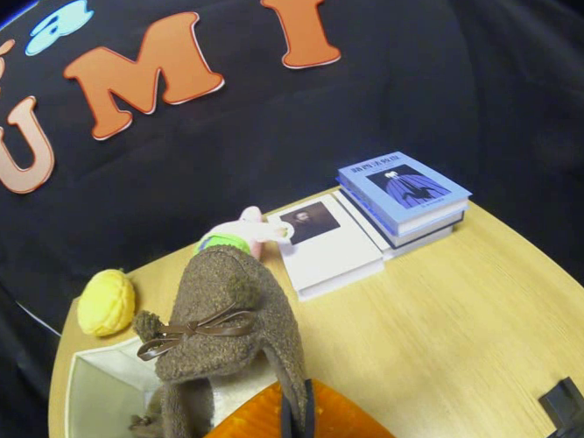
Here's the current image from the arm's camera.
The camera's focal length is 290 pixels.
the yellow round plush z distance from camera ... 48.8 cm
width across the white book seen at (x=332, y=254) ... 16.3 cm
